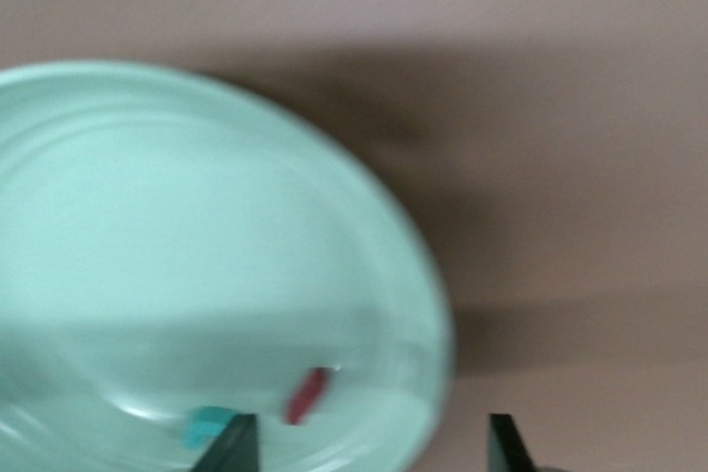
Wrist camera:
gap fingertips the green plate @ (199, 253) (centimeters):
8.8
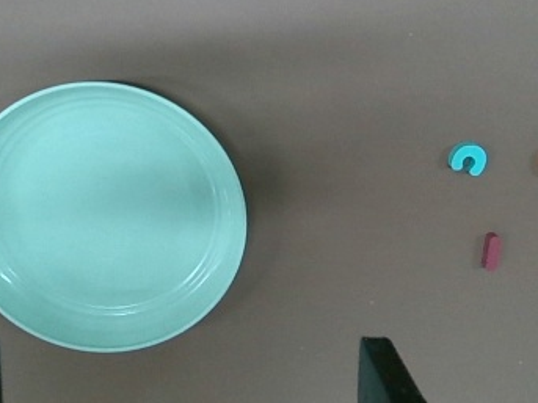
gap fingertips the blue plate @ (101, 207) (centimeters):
27.5
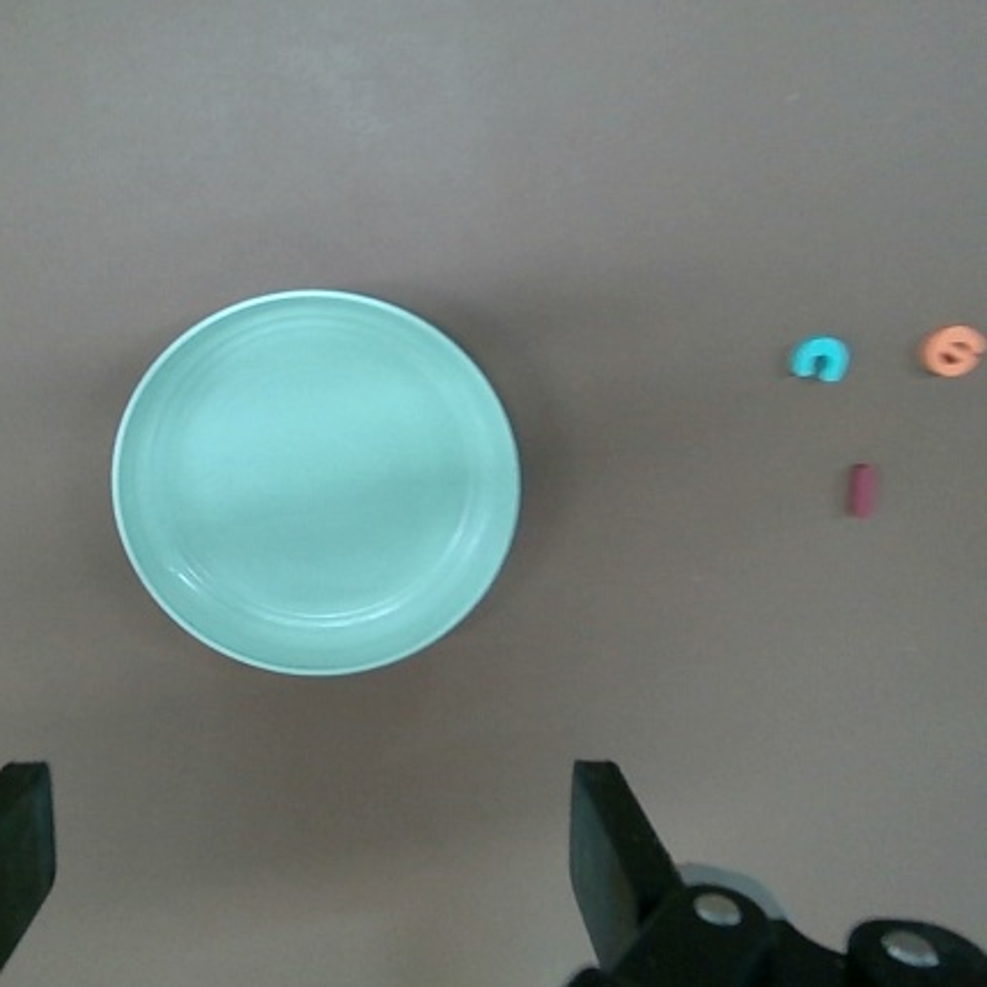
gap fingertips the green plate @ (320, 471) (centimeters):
29.2
